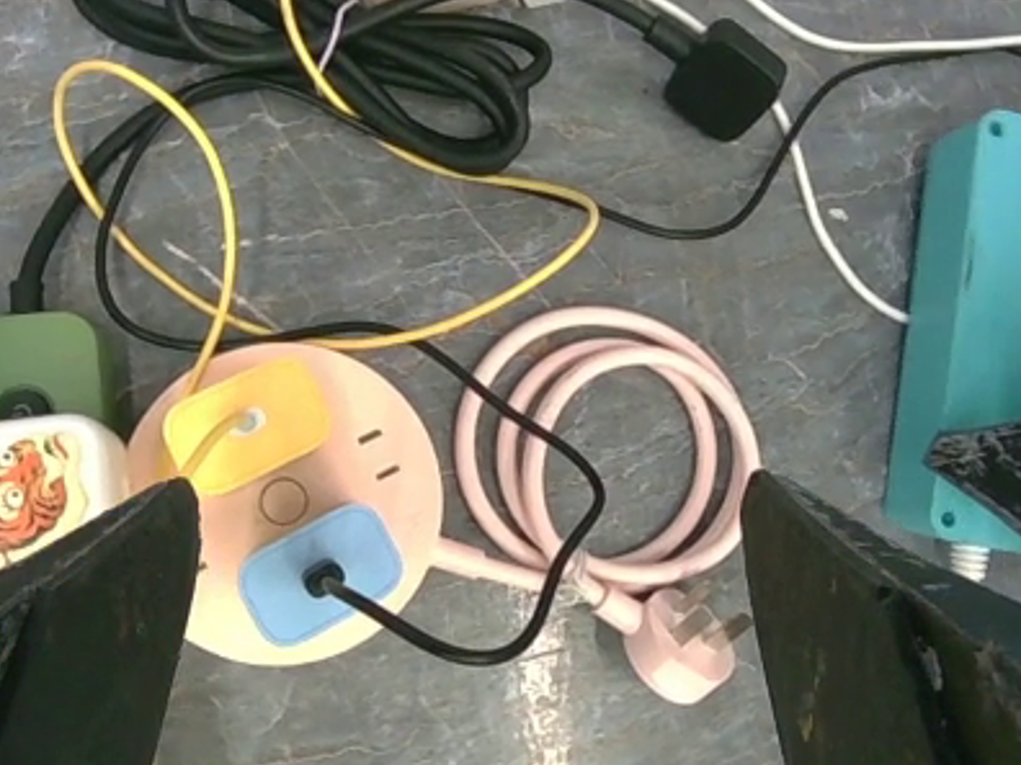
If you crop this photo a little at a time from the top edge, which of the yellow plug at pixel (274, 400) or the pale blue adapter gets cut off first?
the pale blue adapter

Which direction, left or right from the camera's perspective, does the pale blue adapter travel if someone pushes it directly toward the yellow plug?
left

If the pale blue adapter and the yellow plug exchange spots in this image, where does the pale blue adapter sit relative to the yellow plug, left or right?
left

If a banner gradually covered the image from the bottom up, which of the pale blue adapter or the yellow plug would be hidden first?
the yellow plug

